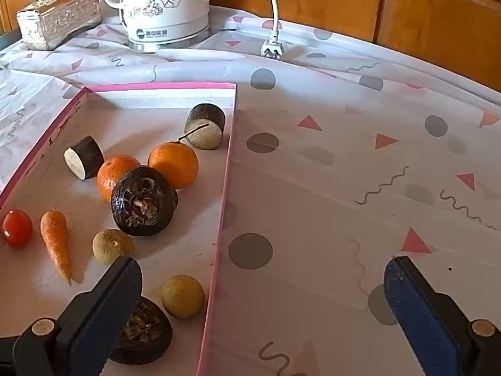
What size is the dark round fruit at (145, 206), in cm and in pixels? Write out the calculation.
Actual size: about 4.4 cm
Edges: (119, 180), (165, 226)
Size in the image = sqrt((165 - 119)^2 + (226 - 180)^2) = 65 px
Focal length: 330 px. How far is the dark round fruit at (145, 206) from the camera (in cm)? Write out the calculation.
Depth = focal length * actual size / size in the image = 330 * 4.4 / 65 = 22.3 cm
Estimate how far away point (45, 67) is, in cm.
46.3
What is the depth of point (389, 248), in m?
0.230
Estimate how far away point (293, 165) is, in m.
0.290
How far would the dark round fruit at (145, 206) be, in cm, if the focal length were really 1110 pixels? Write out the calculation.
Depth = focal length * actual size / size in the image = 1110 * 4.4 / 65 = 75.1 cm
